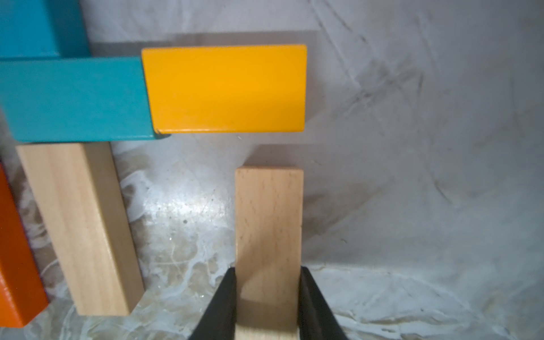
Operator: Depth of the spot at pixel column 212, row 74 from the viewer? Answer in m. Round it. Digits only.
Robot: 0.07
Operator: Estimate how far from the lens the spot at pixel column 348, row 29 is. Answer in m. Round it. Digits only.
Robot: 0.08
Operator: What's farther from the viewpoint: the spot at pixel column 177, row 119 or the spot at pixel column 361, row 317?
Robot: spot at pixel column 361, row 317
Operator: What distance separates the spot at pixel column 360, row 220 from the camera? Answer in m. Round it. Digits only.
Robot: 0.10
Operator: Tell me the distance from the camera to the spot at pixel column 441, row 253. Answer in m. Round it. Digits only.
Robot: 0.10
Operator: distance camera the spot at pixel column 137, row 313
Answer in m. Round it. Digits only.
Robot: 0.12
